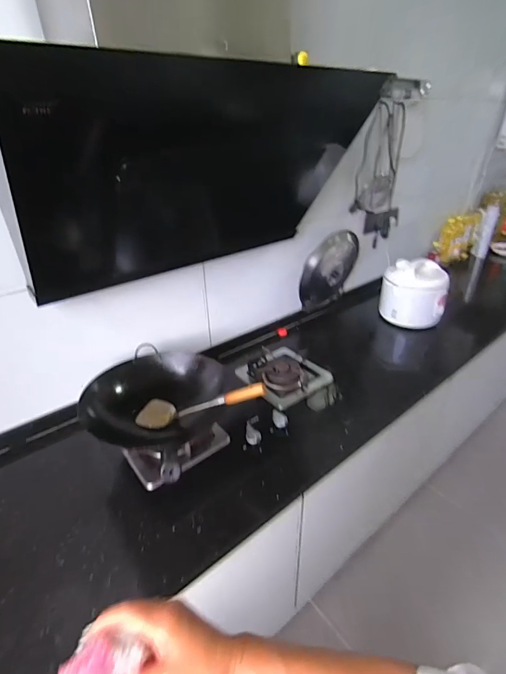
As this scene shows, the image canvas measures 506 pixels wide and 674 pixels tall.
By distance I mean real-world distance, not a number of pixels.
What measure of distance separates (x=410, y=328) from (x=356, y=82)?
96.9cm

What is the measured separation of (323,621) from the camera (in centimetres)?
134.2

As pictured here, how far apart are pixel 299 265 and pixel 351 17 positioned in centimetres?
123.1

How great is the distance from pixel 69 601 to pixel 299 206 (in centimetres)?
111.4

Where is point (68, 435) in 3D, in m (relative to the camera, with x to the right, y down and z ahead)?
(-0.536, 0.287, 1.055)

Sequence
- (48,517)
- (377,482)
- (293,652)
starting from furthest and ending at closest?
(377,482) > (48,517) > (293,652)

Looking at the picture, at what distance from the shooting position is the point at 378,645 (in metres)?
1.448

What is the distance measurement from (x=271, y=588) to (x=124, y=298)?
1.111m

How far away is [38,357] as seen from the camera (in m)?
1.030

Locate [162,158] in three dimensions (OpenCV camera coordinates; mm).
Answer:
(-250, -493, 1000)

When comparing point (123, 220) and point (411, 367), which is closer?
point (123, 220)

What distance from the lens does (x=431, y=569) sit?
143.6 cm

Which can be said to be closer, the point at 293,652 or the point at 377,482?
the point at 293,652

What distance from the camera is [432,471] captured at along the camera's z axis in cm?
162.4

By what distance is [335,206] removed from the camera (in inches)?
59.65

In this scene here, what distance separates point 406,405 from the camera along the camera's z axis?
5.463ft

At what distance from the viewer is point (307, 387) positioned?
3.791 feet

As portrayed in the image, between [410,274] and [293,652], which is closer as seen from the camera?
[293,652]

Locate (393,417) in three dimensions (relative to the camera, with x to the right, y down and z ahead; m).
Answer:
(0.663, 0.379, 1.709)

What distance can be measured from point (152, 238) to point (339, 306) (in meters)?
0.988

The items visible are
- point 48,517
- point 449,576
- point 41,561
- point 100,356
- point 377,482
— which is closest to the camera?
point 41,561

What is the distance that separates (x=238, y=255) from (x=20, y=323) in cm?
67.0

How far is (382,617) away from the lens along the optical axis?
58.28 inches
